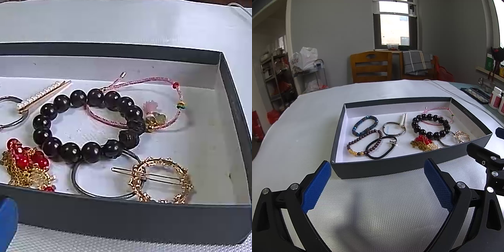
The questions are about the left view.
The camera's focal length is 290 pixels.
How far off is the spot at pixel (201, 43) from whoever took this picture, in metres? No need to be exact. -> 0.36 metres.
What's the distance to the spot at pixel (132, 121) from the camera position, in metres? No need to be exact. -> 0.21 metres.
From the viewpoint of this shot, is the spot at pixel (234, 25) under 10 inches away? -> No.
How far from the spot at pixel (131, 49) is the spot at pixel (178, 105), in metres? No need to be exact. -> 0.07 metres.
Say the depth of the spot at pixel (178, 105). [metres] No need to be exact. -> 0.25 metres.
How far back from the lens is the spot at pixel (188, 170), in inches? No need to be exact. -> 8 inches.
